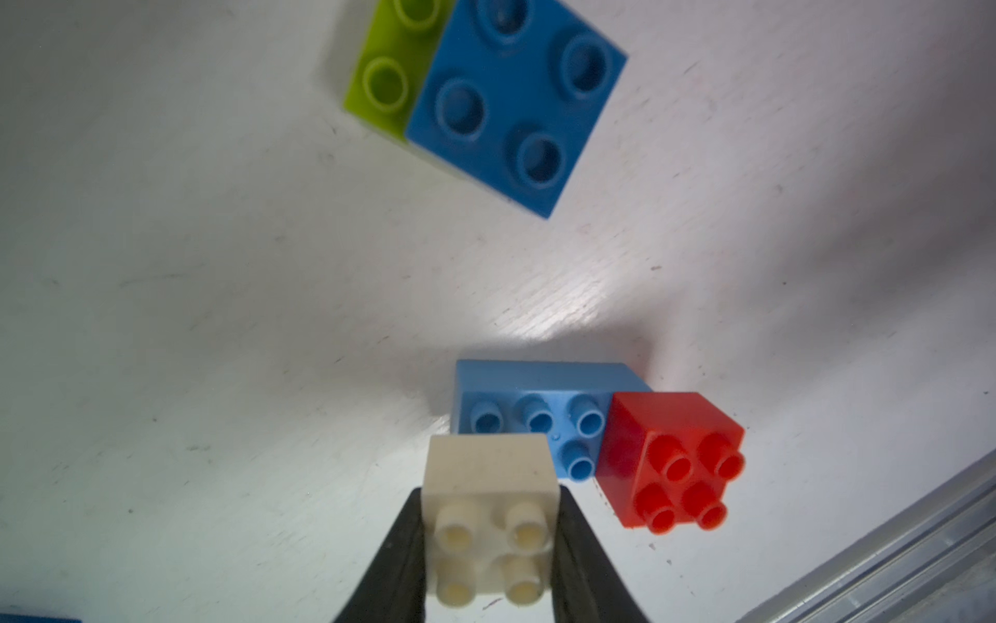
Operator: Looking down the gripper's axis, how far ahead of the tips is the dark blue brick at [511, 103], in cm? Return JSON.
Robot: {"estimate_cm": 0.9}
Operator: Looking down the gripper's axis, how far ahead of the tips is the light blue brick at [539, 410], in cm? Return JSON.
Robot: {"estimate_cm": 1.9}
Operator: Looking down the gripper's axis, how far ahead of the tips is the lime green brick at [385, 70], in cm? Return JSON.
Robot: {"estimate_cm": 2.4}
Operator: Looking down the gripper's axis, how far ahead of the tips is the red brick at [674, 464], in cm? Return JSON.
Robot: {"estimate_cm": 1.1}
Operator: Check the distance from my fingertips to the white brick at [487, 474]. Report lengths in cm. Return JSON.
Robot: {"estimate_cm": 1.9}
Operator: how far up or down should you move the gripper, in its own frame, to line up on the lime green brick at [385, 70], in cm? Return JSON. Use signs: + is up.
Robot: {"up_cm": 9.7}
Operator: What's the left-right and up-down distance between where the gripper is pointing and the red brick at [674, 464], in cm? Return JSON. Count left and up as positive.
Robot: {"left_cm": -5.4, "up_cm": 0.1}
